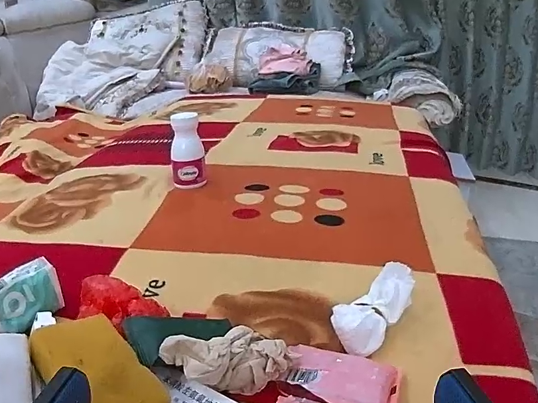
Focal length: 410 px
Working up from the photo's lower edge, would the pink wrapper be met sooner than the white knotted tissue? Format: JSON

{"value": "yes"}

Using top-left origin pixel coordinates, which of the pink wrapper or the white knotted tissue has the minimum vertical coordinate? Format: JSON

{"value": "the white knotted tissue"}

